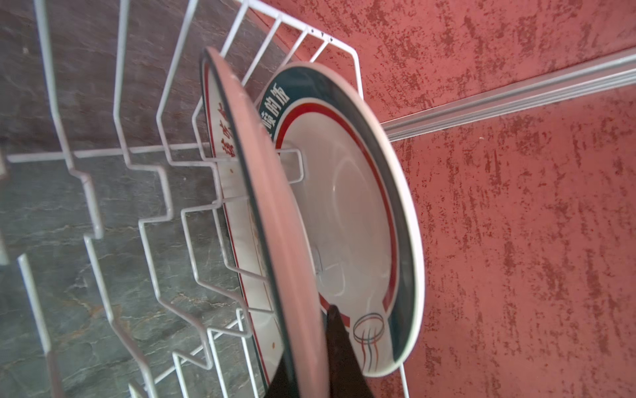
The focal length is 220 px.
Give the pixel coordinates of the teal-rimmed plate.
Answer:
(344, 206)

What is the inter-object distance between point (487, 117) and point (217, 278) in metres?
0.49

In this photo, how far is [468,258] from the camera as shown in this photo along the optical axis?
378 mm

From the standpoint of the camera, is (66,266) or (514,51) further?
(514,51)

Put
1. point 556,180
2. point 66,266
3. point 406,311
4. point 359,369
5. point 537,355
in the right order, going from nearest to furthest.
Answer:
point 359,369, point 406,311, point 66,266, point 537,355, point 556,180

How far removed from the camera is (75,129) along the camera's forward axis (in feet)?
0.48

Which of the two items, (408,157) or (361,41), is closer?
(361,41)

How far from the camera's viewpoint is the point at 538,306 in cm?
31.5

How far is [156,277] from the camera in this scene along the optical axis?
162mm

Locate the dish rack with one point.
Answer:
[137, 165]

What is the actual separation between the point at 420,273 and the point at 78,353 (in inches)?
8.20

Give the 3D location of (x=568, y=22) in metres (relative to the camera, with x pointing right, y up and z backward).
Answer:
(0.308, 0.193, -0.269)

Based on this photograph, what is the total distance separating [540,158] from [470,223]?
13.6 cm

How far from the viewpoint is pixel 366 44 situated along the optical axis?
32.1 cm

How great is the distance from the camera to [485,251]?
366 mm

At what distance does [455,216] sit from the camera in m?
0.40

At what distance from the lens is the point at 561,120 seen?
34.4cm

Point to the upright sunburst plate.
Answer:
(262, 192)

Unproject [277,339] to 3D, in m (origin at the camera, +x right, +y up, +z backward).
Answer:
(-0.026, -0.096, -0.158)

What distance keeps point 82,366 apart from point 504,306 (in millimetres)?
479
